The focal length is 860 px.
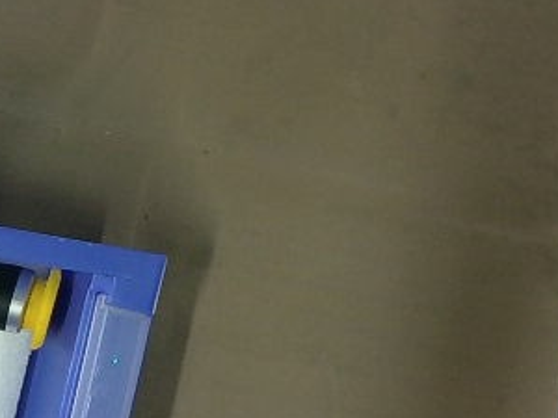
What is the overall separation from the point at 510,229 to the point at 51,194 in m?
0.24

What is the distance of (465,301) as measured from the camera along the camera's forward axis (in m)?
0.47

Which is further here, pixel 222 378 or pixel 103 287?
pixel 222 378

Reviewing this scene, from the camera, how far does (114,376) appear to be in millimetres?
335

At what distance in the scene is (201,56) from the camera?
0.43m

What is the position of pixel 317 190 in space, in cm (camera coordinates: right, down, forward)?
(1.9, -1.0, 44.9)

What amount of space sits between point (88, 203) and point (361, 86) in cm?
15.3

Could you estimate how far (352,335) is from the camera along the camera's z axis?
0.46 m

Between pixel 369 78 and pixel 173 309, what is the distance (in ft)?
0.51

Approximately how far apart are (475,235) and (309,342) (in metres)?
0.10

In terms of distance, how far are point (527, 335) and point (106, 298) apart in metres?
0.24

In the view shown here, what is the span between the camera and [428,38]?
18.04 inches

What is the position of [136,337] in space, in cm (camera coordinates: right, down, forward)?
(-5.6, 5.1, 33.7)

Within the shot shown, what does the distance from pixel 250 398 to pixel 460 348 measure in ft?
0.37

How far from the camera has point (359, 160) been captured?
1.486 feet

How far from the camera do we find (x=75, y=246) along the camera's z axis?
0.32 m

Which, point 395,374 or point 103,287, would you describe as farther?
point 395,374

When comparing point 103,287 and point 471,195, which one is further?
point 471,195

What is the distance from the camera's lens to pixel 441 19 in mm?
459

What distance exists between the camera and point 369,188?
45.4 centimetres

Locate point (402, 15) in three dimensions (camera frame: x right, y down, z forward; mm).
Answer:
(64, -101, 455)
